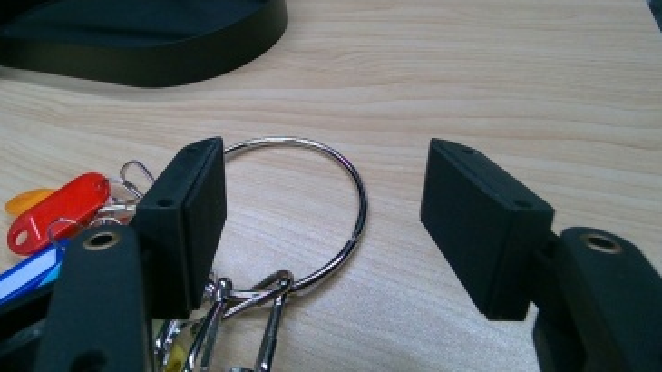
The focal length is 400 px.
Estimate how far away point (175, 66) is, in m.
0.246
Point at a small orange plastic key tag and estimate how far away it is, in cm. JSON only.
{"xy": [28, 198], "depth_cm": 18.8}
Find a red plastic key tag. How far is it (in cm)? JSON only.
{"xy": [77, 202], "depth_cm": 17.1}
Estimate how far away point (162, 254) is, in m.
0.073
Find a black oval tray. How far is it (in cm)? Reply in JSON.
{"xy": [146, 22], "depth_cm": 33.2}
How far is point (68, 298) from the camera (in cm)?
5.6
